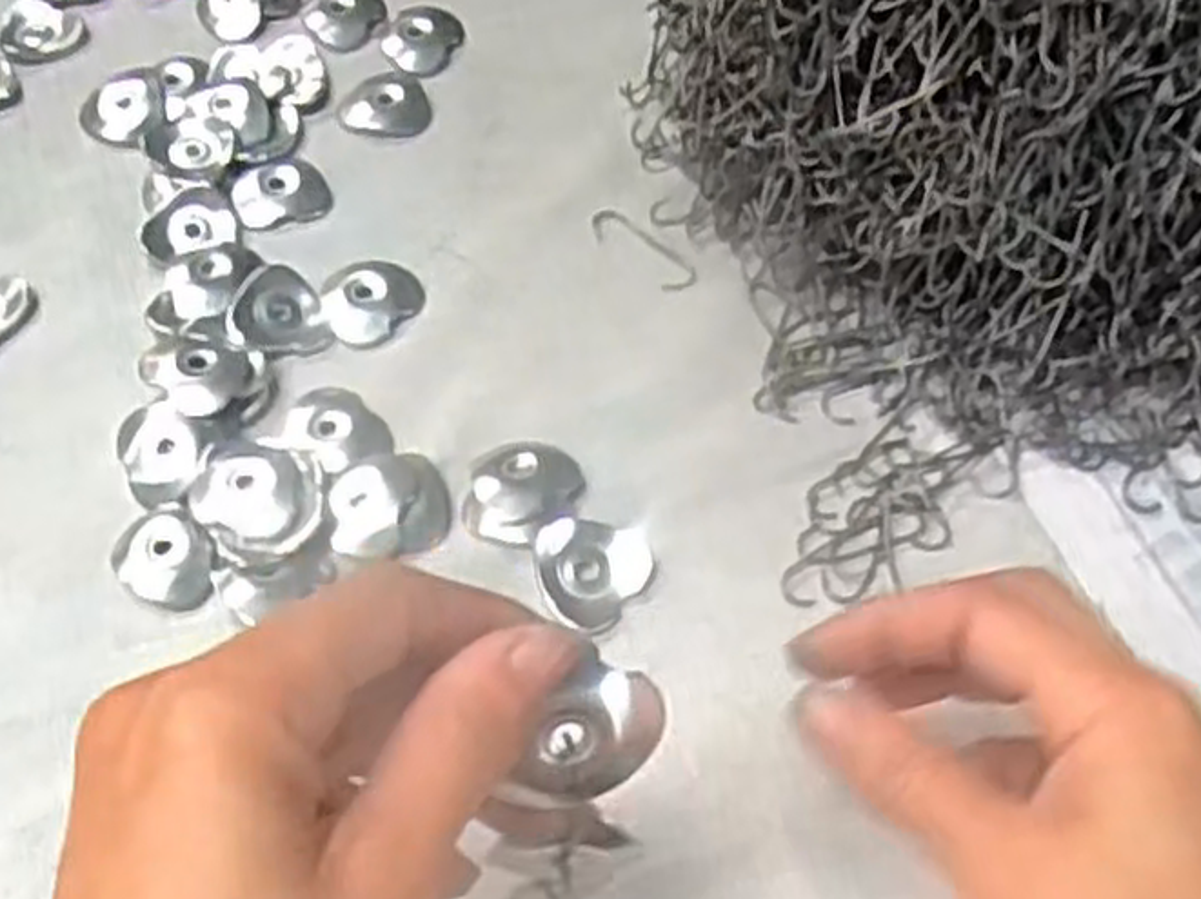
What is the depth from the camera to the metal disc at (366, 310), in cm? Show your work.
Opposite edges: (320, 301), (426, 301)
True span parallel to the image plane ~ 3.9 cm
Span in the image = 426 - 320 = 106 px
Focal length ~ 1300 px
Depth = focal length * true span / span in the image = 1300 * 3.9 / 106 = 47.8 cm
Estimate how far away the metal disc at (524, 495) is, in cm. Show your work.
Opposite edges: (466, 495), (582, 494)
True span parallel to the image plane ~ 3.8 cm
Span in the image = sqrt((582 - 466)**2 + (495 - 494)**2) = 116 px
Depth = focal length * true span / span in the image = 1300 * 3.8 / 116 = 42.6 cm
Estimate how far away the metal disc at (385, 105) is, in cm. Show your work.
Opposite edges: (338, 109), (432, 109)
True span parallel to the image plane ~ 3.9 cm
Span in the image = 432 - 338 = 94 px
Depth = focal length * true span / span in the image = 1300 * 3.9 / 94 = 53.9 cm
